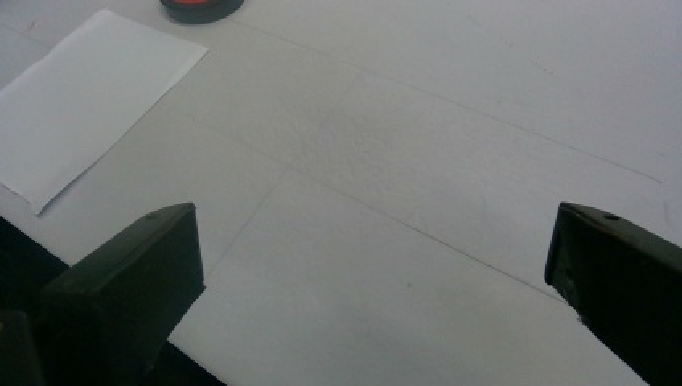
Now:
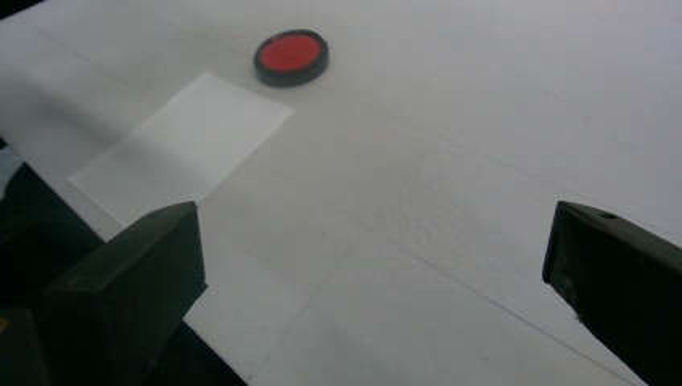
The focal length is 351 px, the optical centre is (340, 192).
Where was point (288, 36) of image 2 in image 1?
out of view
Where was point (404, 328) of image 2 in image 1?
[328, 264]
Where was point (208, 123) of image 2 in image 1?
[109, 66]
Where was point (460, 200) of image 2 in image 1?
[386, 132]
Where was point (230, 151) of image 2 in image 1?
[137, 97]
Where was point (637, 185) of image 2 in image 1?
[555, 108]
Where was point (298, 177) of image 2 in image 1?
[214, 120]
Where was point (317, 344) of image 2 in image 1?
[238, 289]
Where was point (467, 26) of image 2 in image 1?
out of view
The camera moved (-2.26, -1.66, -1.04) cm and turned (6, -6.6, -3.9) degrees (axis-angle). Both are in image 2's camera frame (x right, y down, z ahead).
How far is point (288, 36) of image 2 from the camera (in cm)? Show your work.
Match in image 1: out of view, so can't triangulate
Estimated depth ≈ 33.4 cm
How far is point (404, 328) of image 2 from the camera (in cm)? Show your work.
Match in image 1: (328, 264)
Lens distortion: small
Without the rotation = (328, 264) rotated by (-6, 6.6, 3.9) degrees = (362, 304)
Shift in x = 362 - 404 = -42 px
Pixels from centre = 362 - 340 = 22 px
Depth = (focal length · move right - pixels from centre · move ahead) / shift = (351 · (-2.26) - 22 · (-1.04)) / (-42) = (-793.26 - (-22.88)) / (-42) = -770.38 / (-42) = 18.3 cm
